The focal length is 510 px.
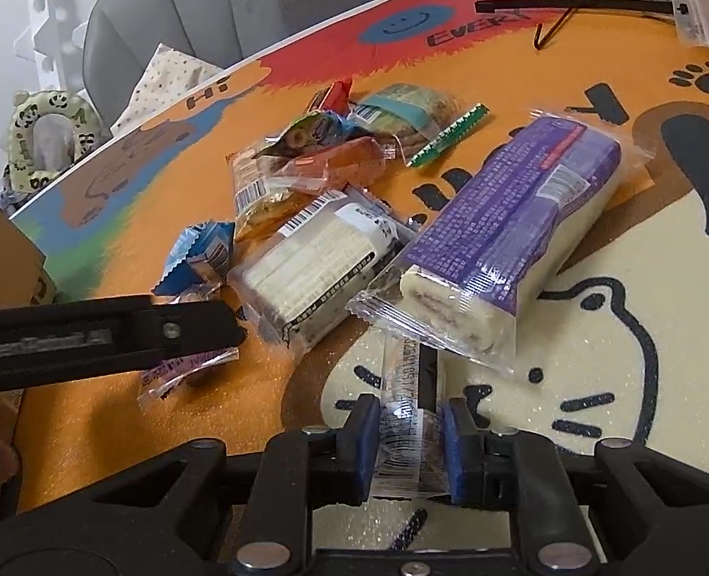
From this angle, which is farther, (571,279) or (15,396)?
(15,396)

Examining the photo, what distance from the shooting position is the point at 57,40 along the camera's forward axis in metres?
1.454

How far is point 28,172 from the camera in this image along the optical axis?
1504mm

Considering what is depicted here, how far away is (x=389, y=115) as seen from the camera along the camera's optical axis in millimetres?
277

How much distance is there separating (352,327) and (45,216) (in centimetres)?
43.0

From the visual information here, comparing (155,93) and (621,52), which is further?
(155,93)

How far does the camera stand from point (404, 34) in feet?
1.383

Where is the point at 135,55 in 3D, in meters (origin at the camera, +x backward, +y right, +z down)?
(-0.959, -0.483, -0.492)

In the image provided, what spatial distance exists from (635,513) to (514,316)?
0.341ft

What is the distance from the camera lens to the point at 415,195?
0.256m

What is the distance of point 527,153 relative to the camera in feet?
0.635

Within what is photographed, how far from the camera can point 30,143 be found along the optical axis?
1.444m

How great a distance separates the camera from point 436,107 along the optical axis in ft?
0.891

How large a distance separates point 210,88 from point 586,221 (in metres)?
0.460

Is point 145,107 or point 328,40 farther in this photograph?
point 145,107

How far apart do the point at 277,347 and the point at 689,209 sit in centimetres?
18.8

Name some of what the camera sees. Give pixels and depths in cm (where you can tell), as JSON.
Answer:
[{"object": "purple-labelled roll cake", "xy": [504, 222], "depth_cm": 17.4}, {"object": "narrow clear-wrapped snack", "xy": [409, 422]}]

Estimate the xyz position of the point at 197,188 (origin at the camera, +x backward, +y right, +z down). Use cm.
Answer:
(-35.5, -11.4, -7.1)
